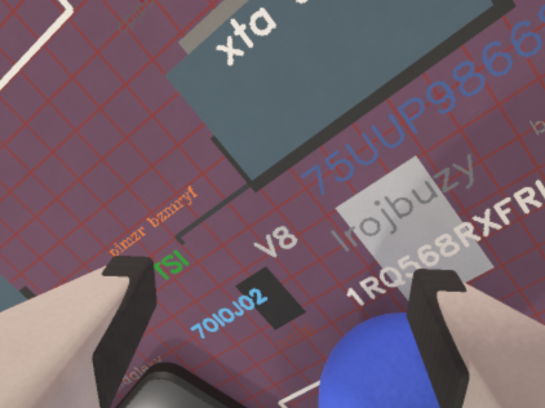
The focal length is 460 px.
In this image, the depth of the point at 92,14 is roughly 12.9 centimetres.
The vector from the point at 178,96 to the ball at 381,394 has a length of 9.9 centimetres.
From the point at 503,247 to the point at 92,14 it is 13.9 centimetres.
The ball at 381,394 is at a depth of 11.7 centimetres.
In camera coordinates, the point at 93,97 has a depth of 13.8 centimetres.
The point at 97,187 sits 15.0 centimetres from the camera.
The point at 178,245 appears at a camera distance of 15.5 centimetres.
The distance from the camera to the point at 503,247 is 14.4 centimetres.
